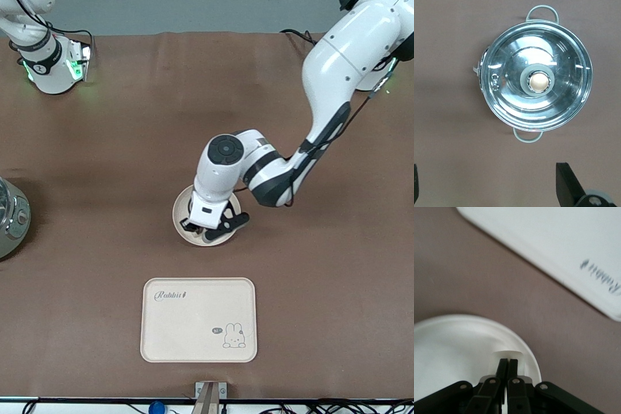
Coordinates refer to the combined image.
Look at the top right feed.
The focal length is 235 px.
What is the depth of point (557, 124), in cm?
51.8
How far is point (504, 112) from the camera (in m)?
0.533
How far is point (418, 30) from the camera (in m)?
0.626
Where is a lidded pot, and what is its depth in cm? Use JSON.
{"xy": [535, 83], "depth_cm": 45.5}
